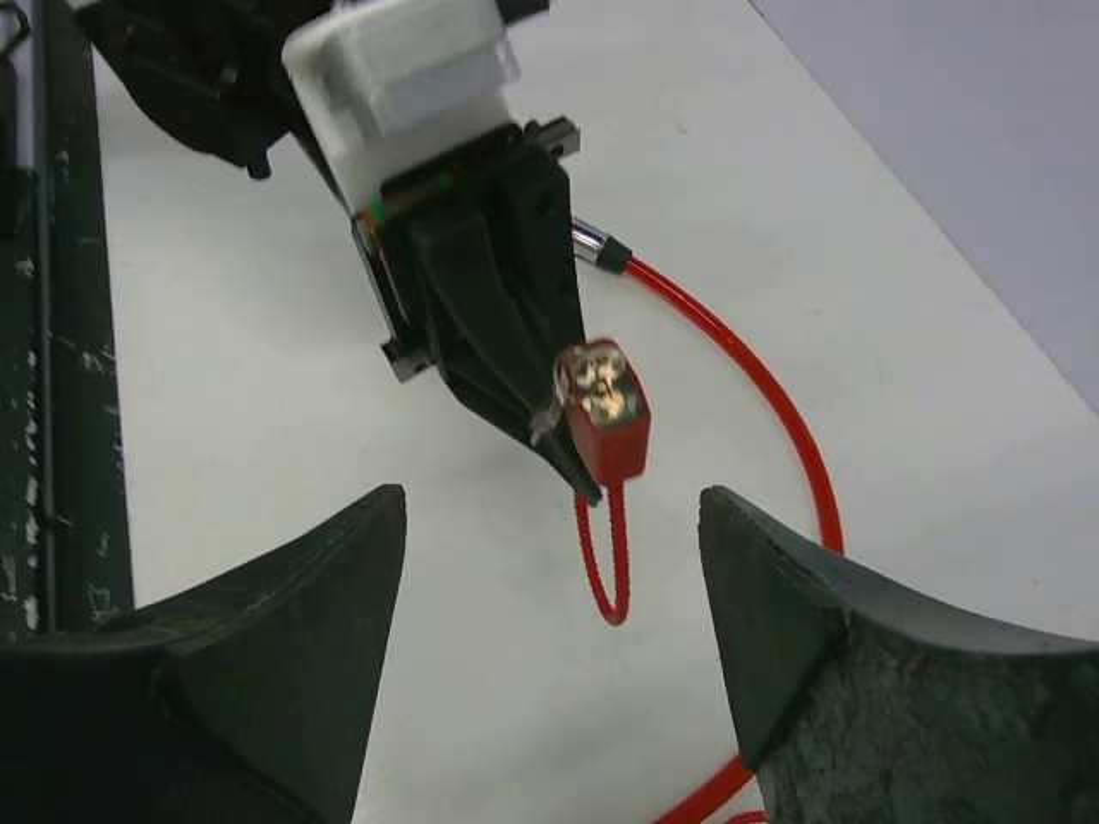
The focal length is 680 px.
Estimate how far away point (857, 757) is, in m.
0.073
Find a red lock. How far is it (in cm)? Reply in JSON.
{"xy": [608, 416], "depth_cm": 18.3}
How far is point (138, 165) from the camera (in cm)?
50.4
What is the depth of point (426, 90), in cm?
15.3
